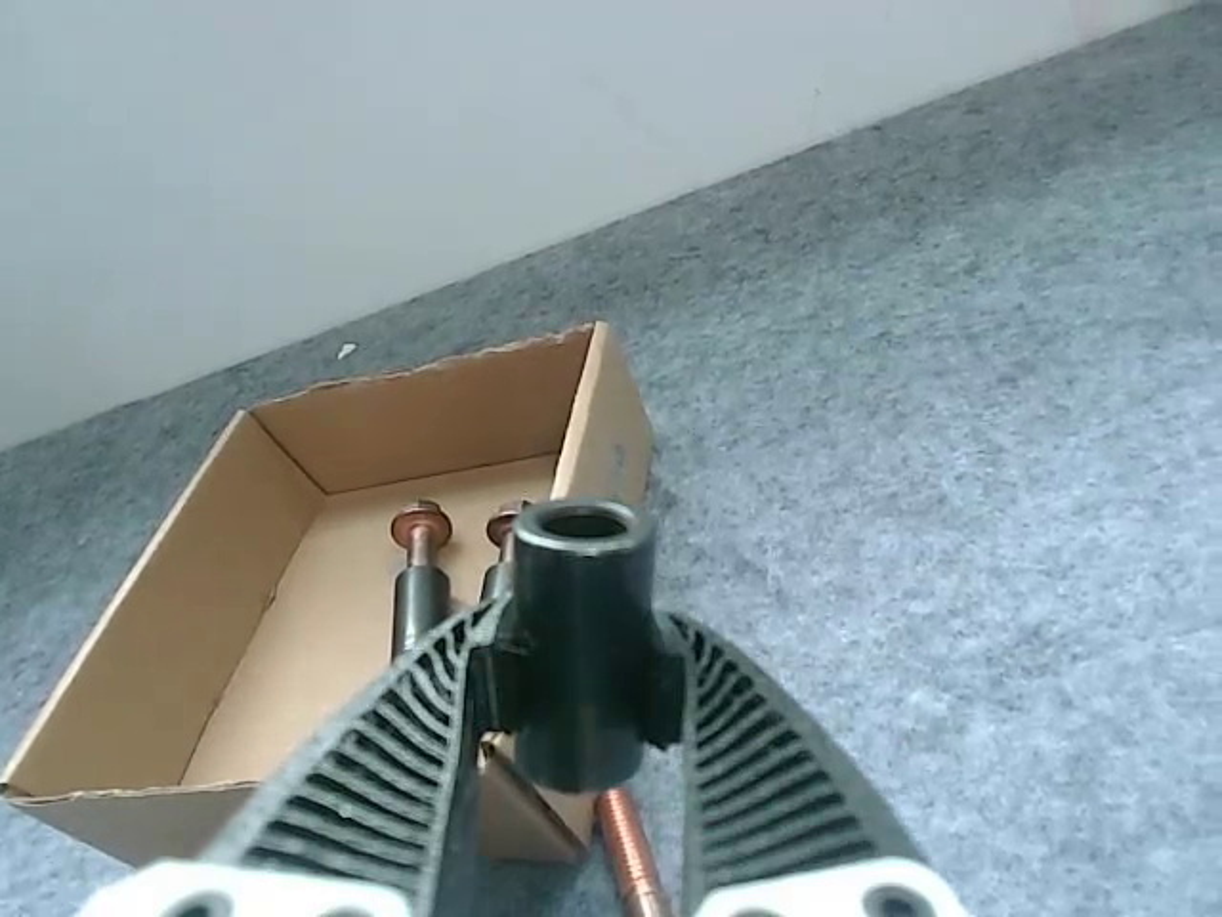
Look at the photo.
Q1. If the two vertical halves of the frame changed places, would the part of the cardboard box at [249, 621] be found to the left of the centre line?
A1. no

Q2. Scanning this image right to left, as in Arabic, would you reach the copper bolt at [422, 530] before or after the centre?
A2. after

